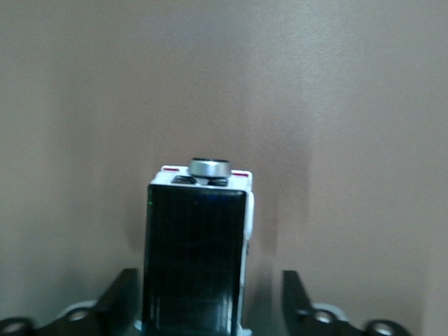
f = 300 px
Straight-line distance, the spot at pixel (308, 201) to the toy seen at (197, 257): 62 mm.
The depth of the spot at pixel (33, 26) is 140 mm.
The distance of the spot at pixel (214, 178) from the spot at pixel (447, 264) is about 120 mm.
From the lens, the toy seen at (197, 257) is about 105 mm away.
From the viewpoint of this photo, the spot at pixel (131, 279) is 143 mm away.
Measured from the camera, the spot at pixel (309, 275) is 142 mm away.
